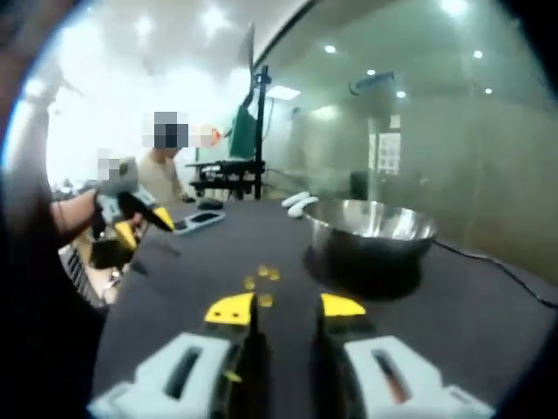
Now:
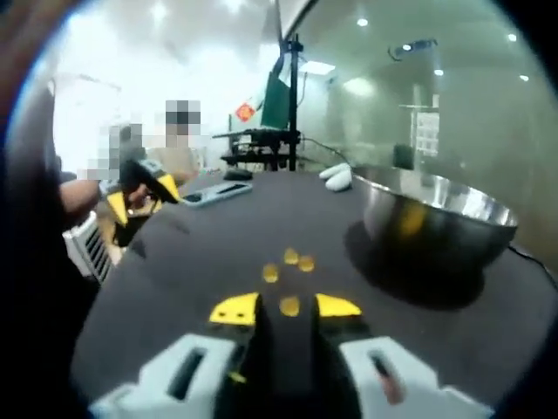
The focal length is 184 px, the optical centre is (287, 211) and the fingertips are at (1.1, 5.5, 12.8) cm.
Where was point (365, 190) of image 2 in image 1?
[311, 225]
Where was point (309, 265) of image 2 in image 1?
[275, 276]
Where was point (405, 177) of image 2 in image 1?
[346, 208]
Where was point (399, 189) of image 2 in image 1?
[341, 219]
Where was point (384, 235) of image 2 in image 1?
[328, 255]
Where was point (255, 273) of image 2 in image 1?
[238, 283]
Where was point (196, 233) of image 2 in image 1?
[185, 255]
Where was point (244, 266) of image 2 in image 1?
[228, 279]
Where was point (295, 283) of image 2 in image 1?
[267, 289]
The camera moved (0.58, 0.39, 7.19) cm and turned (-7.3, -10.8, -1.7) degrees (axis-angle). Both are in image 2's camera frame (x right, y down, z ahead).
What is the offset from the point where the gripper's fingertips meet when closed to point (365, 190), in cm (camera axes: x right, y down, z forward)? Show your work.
In image 1: (311, 225)
Lens distortion: too large to triangulate
Depth ≈ 13.4 cm
Right of the camera ≈ 6.2 cm
Down from the camera ≈ -1.6 cm
From the fingertips = (right, down, depth) - fingertips = (6.2, -1.6, 13.4) - (1.1, 5.5, 12.8) = (5.1, -7.1, 0.6) cm
If I closed now, would that point be between the fingertips? no
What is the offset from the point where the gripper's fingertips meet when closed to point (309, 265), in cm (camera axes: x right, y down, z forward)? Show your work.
In image 1: (275, 276)
Lens distortion: too large to triangulate
Depth ≈ 17.4 cm
Right of the camera ≈ 2.1 cm
Down from the camera ≈ 5.4 cm
From the fingertips = (right, down, depth) - fingertips = (2.1, 5.4, 17.4) - (1.1, 5.5, 12.8) = (1.0, -0.1, 4.6) cm
If I closed now, would that point be between the fingertips? no
